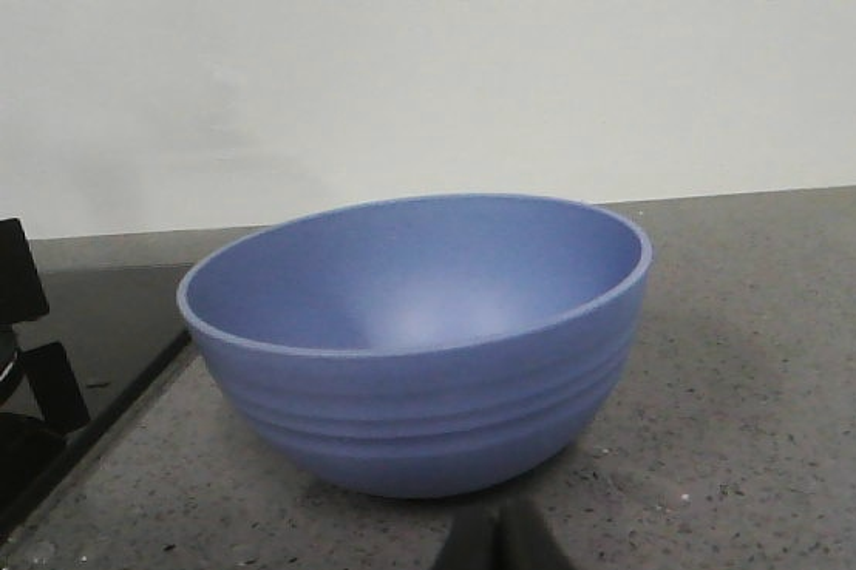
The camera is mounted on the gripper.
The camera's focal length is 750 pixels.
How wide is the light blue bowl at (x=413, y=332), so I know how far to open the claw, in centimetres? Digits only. 12.1
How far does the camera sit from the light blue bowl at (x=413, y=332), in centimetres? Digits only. 31.9
